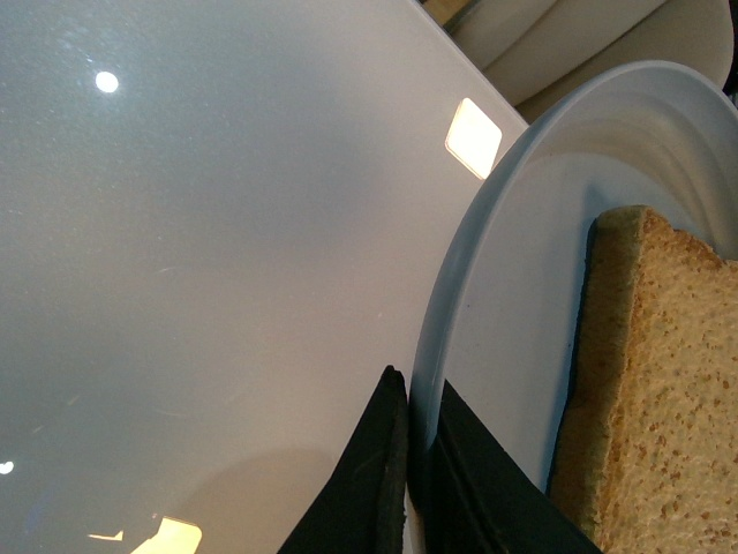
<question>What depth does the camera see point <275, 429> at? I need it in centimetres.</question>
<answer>36.1</answer>
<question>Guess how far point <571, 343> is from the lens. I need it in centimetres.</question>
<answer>14.0</answer>
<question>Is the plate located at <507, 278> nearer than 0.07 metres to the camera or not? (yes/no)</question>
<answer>no</answer>
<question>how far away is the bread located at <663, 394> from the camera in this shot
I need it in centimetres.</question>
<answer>13.4</answer>
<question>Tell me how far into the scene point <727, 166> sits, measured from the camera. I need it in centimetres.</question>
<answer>16.3</answer>
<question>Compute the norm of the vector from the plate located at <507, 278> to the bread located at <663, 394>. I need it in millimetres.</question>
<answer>61</answer>
